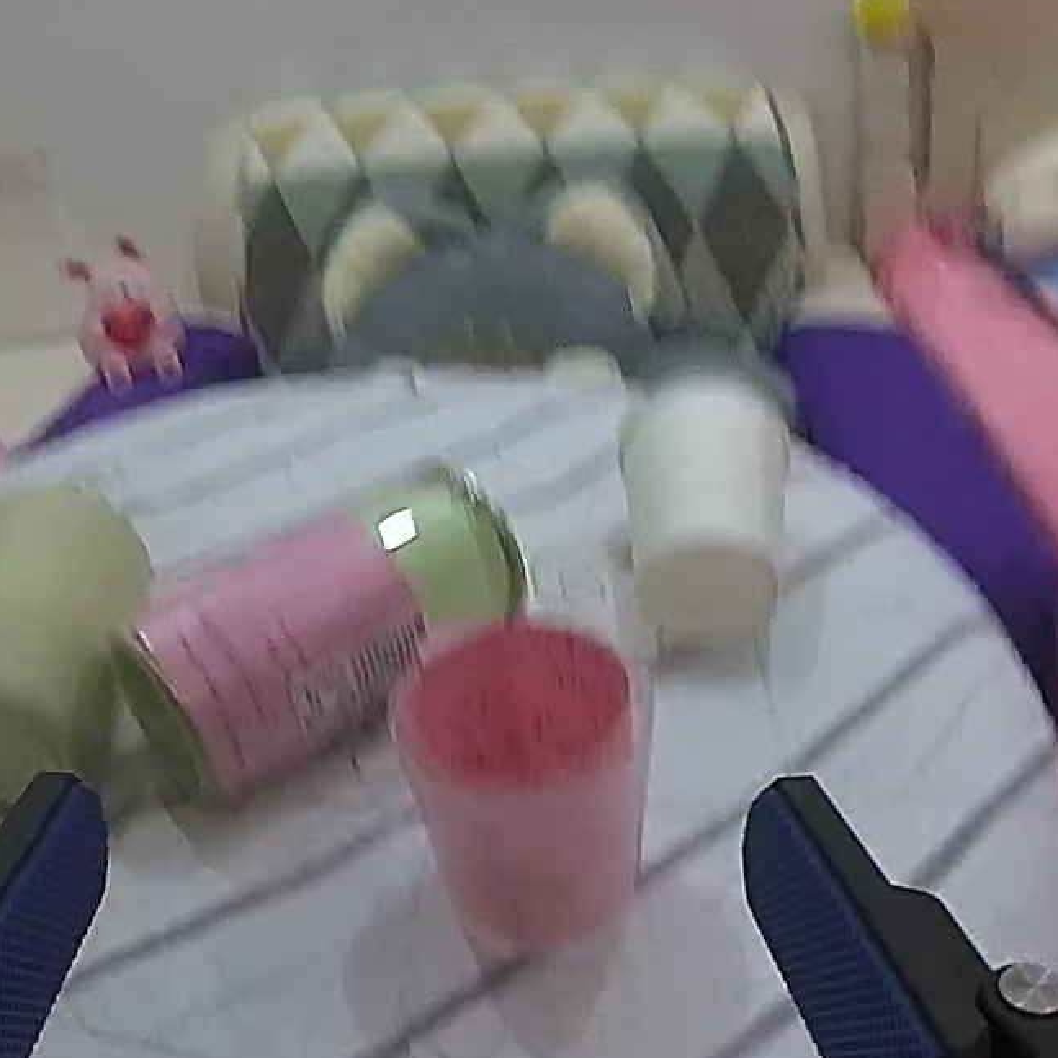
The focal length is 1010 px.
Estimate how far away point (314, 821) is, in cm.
30.0
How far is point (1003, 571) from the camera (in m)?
0.60
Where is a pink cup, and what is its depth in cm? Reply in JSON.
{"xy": [522, 792], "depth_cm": 21.6}
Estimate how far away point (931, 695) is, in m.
0.31
